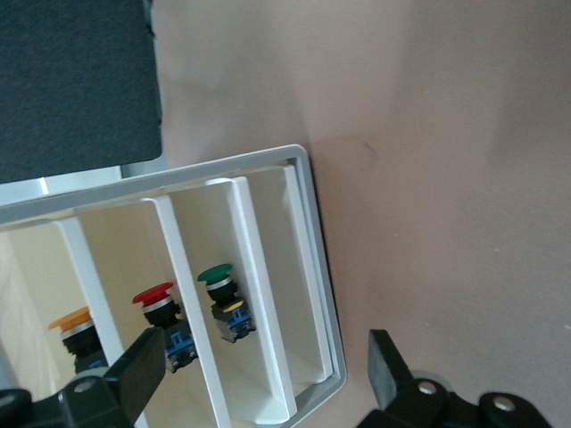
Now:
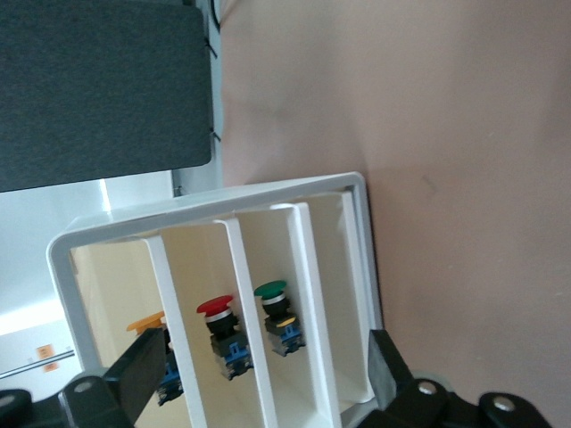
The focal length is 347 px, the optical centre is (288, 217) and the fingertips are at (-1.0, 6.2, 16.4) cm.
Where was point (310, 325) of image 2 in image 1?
[258, 307]
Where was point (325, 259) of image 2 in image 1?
[271, 238]
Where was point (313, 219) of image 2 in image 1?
[254, 194]
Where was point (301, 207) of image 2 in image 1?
[239, 181]
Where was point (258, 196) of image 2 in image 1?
[190, 170]
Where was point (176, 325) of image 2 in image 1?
[102, 317]
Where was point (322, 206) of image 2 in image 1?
[264, 181]
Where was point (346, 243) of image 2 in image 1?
[292, 220]
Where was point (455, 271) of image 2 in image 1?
[401, 242]
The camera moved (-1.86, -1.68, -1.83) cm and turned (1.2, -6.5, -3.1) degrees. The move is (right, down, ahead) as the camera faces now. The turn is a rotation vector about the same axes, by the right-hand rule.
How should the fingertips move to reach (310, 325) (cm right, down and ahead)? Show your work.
Match in image 1: (258, 307)
Lens distortion: small
Without the rotation = (258, 307) rotated by (-1.2, 6.5, 3.1) degrees = (292, 314)
Parallax in x = 292 - 310 = -18 px
Pixels from centre = 292 - 288 = 4 px
Depth = (focal length × move right - pixels from centre × move ahead) / parallax = (347 × (-1.86) - 4 × (-1.83)) / (-18) = (-645.42 - (-7.32)) / (-18) = -638.1 / (-18) = 35.5 cm
Right of the camera = (x - centre x) × depth / focal length = (310 - 288) × 35.5 / 347 = 2.3 cm
Down from the camera = (y - centre y) × depth / focal length = (325 - 217) × 35.5 / 347 = 11.0 cm
From the fingertips = (right, down, depth) - fingertips = (2.3, 11.0, 35.5) - (-1.0, 6.2, 16.4) = (3.3, 4.8, 19.1) cm
Between the fingers? no
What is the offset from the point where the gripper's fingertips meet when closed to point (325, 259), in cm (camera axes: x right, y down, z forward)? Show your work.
Match in image 1: (271, 238)
Lens distortion: small
Without the rotation = (271, 238) rotated by (-1.2, 6.5, 3.1) degrees = (309, 245)
Parallax in x = 309 - 325 = -16 px
Pixels from centre = 309 - 288 = 21 px
Depth = (focal length × move right - pixels from centre × move ahead) / parallax = (347 × (-1.86) - 21 × (-1.83)) / (-16) = (-645.42 - (-38.43)) / (-16) = -606.99 / (-16) = 37.9 cm
Right of the camera = (x - centre x) × depth / focal length = (325 - 288) × 37.9 / 347 = 4.0 cm
Down from the camera = (y - centre y) × depth / focal length = (259 - 217) × 37.9 / 347 = 4.6 cm
From the fingertips = (right, down, depth) - fingertips = (4.0, 4.6, 37.9) - (-1.0, 6.2, 16.4) = (5.0, -1.6, 21.5) cm
Between the fingers? no
